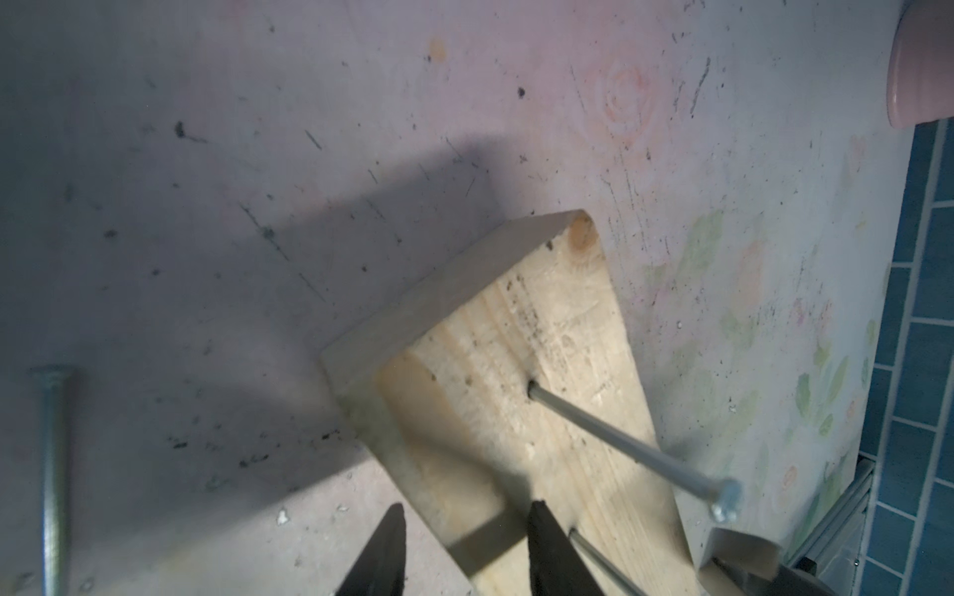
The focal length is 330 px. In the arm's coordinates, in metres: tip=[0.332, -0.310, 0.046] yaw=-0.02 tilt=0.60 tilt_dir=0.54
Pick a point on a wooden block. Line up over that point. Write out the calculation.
Wooden block: pixel (512, 317)
Going straight down, the gripper lands at: (466, 508)
Gap right in the image ≈ 0.008 m
Gap up in the image ≈ 0.052 m
Image right, in the arm's axes = (cos(yaw), sin(yaw)) = (cos(-0.02), sin(-0.02)) = (1.000, -0.020)
Image up, in the arm's axes = (-sin(yaw), cos(yaw)) = (0.020, 1.000)
Move = gap right · image right + gap up · image up = 0.008 · (1.000, -0.020) + 0.052 · (0.020, 1.000) = (0.009, 0.052) m
Goal = tip + move = (0.332, -0.310) + (0.009, 0.052) = (0.341, -0.258) m
Distance to move = √(0.009² + 0.052²) = 0.053 m
Lined up to begin with (within 0.02 m)? 0.053 ≥ 0.02, so no
